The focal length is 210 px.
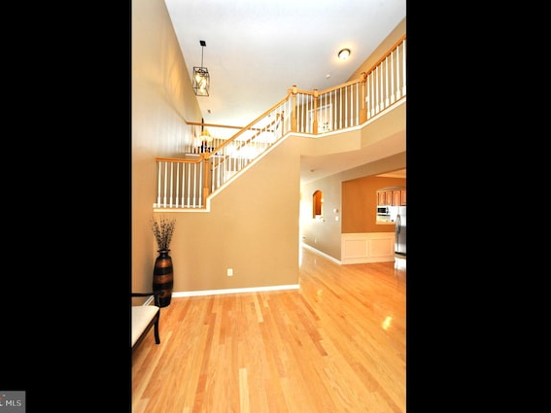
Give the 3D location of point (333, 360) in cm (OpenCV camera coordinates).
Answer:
(56, 147, 203)

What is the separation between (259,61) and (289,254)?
4467 millimetres

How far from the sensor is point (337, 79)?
596cm

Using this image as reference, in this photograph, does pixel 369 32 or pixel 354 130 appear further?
pixel 369 32

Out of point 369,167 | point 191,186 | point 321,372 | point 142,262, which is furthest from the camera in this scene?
point 369,167

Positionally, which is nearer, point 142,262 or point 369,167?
point 142,262

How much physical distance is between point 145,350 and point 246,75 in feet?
19.3

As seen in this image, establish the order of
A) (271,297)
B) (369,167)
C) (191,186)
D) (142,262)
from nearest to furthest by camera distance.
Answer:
(142,262)
(271,297)
(191,186)
(369,167)

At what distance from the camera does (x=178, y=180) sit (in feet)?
11.6

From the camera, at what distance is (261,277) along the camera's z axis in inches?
147

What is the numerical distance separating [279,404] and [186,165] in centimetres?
353

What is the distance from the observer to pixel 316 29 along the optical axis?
4.21 meters

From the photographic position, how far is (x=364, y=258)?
5859mm

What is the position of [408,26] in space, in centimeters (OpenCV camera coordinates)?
(40, -54, 65)

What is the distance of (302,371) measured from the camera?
6.13 ft

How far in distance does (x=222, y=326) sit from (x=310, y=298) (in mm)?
1512

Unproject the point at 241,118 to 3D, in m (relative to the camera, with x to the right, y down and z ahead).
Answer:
(-1.27, -3.28, 7.74)

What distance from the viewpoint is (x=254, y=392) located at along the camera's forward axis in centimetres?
165

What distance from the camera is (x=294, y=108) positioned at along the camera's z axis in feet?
13.1

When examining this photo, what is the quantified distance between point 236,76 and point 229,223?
406 cm

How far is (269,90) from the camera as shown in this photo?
6.08 m

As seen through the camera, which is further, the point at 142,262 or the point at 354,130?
the point at 354,130

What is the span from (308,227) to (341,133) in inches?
182
